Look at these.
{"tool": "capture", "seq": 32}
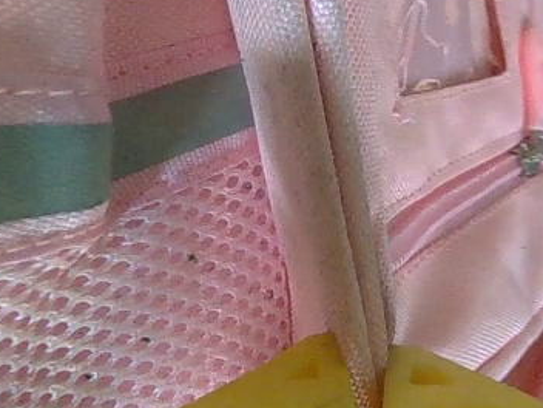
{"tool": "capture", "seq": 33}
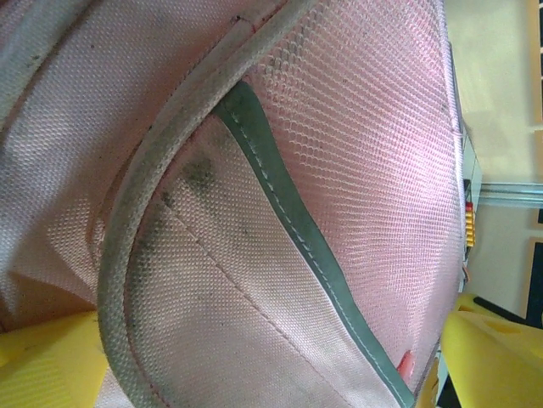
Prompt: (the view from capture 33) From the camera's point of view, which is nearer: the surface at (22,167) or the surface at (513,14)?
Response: The surface at (22,167) is closest.

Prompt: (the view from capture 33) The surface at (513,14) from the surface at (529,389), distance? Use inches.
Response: Best guess: 18.7 in.

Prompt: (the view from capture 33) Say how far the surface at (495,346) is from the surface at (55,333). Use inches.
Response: Roughly 3.9 in.

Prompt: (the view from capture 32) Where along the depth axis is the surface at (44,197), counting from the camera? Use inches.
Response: The depth is 3.5 in.

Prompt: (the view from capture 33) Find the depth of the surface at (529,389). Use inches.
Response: Approximately 2.6 in.

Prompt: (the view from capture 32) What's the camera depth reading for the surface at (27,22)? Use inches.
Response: Roughly 3.4 in.

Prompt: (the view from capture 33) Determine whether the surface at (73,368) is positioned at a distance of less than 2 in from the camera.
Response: No.

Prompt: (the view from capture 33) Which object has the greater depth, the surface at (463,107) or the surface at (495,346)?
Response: The surface at (463,107), I'd say.

